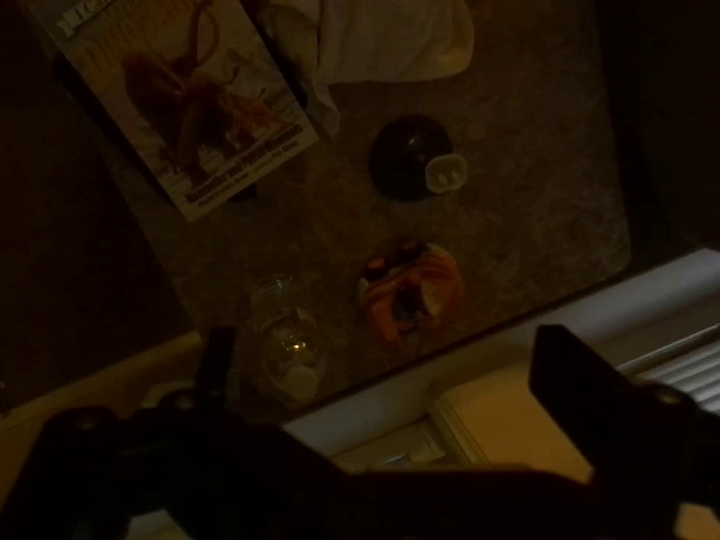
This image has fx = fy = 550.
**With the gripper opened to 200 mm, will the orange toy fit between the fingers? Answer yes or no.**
yes

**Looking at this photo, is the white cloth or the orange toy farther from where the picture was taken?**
the orange toy

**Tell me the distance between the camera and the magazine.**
approx. 484 mm

